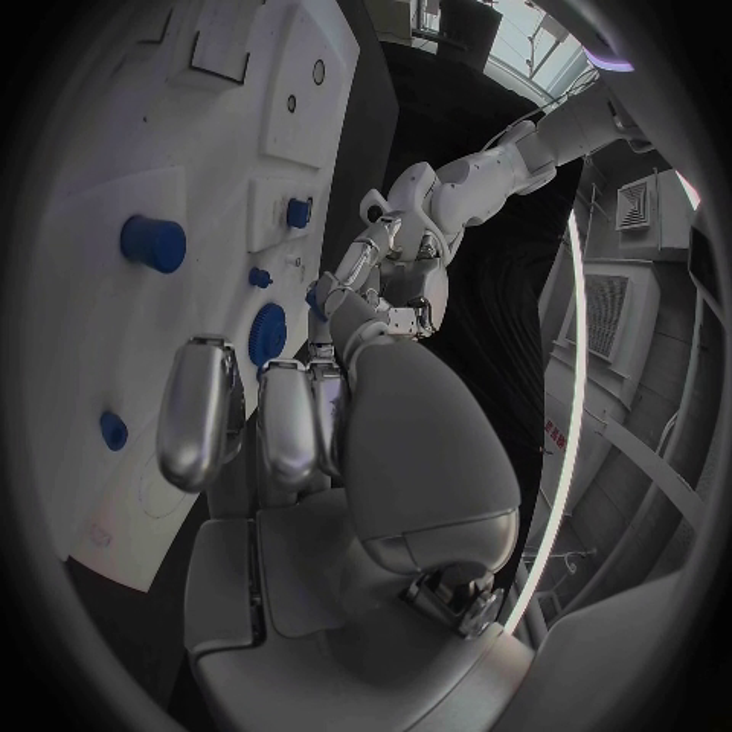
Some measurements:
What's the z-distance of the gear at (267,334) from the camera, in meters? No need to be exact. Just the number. 0.20
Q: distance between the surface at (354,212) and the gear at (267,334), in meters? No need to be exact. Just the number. 0.30
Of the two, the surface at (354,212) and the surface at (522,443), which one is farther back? surface at (522,443)
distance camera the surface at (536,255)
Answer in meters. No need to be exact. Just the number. 0.98
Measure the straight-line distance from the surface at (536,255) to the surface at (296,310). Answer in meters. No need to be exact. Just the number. 1.51
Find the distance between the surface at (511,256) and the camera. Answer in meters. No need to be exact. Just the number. 1.04
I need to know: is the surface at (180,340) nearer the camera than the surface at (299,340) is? Yep.
